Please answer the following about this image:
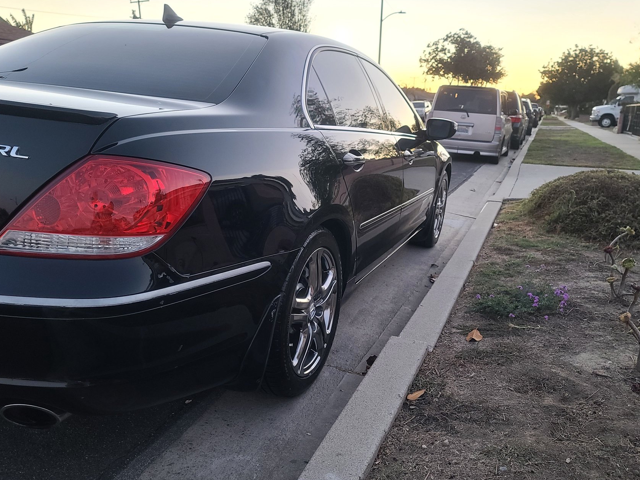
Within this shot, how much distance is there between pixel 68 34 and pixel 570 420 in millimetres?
3025

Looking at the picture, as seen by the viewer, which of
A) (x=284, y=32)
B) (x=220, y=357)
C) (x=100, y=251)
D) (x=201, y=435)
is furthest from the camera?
(x=284, y=32)

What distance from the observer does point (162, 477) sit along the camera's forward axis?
2281mm

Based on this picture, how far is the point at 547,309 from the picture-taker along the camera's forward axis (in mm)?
3849

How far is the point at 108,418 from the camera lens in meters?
2.63

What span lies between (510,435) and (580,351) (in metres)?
1.03

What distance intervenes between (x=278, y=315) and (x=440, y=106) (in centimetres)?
1306

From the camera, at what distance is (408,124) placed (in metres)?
4.77

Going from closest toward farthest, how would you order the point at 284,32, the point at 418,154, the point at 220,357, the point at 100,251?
the point at 100,251 < the point at 220,357 < the point at 284,32 < the point at 418,154

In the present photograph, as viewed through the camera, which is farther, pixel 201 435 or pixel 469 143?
pixel 469 143

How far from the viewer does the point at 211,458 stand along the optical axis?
2.42m

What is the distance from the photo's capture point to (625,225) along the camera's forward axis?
5.68 metres

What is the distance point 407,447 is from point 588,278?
276cm

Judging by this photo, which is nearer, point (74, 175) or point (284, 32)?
point (74, 175)

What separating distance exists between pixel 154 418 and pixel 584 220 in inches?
187

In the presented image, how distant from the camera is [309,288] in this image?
285 cm

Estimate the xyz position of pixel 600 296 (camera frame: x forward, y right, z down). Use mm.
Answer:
(4113, 1914, 387)

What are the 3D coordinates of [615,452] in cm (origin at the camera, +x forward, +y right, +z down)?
(231, 114, 82)

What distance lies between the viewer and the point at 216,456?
244 centimetres

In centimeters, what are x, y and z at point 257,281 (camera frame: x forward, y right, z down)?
(226, -23, 16)

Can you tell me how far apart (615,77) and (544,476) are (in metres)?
51.7

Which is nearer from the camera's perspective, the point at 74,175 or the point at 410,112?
the point at 74,175

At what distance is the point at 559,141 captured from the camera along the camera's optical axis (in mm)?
22712
